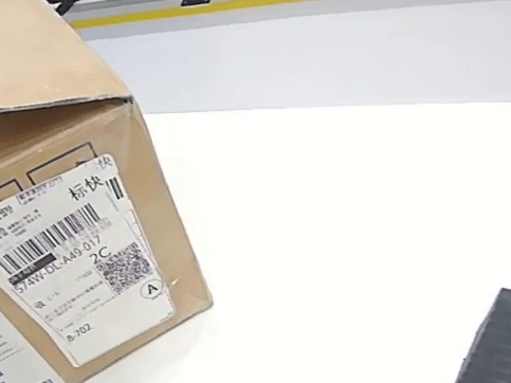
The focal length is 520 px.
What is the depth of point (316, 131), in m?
0.449
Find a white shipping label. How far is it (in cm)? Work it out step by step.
Location: (68, 245)
Edge pixels: (14, 295), (144, 235)
Size in pixels = √((144 - 14)² + (295 - 235)²) = 143 px
Physical size ≈ 7.5 cm
Depth = focal length · physical size / size in pixels = 520 · 7.5 / 143 = 27.3 cm
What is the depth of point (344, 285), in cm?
34.6
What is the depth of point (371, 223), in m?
0.374
